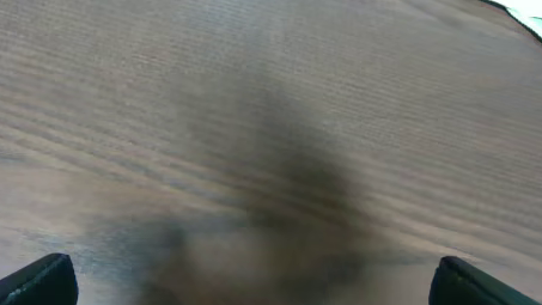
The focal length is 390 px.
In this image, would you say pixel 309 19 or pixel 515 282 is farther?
pixel 309 19

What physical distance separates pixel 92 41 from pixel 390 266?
215 millimetres

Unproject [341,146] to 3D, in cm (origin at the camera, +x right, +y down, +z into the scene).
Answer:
(4.2, -0.4, 23.5)

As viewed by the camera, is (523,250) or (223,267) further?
(523,250)

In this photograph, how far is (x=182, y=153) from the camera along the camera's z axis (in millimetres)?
211

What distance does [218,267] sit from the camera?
190mm

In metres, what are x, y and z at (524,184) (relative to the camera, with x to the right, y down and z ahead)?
(0.158, 0.020, 0.251)

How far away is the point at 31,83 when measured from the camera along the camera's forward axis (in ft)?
0.687

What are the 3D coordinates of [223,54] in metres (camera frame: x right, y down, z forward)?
(-0.031, -0.063, 0.246)

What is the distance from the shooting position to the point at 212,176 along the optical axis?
0.686 feet

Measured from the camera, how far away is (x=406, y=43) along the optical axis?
284mm

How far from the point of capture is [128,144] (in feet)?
0.678

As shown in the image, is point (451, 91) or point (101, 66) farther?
point (451, 91)

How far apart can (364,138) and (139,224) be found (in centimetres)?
13.9

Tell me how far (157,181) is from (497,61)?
0.261 metres

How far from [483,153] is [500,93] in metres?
0.057

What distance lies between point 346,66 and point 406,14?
79 millimetres

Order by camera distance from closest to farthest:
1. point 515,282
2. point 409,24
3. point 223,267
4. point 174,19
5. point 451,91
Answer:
point 223,267
point 515,282
point 174,19
point 451,91
point 409,24

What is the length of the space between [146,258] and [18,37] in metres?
0.154

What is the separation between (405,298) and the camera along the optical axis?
0.203 meters

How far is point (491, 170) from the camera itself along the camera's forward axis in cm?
25.0

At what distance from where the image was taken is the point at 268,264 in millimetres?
196

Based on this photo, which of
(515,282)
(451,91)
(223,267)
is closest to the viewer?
(223,267)
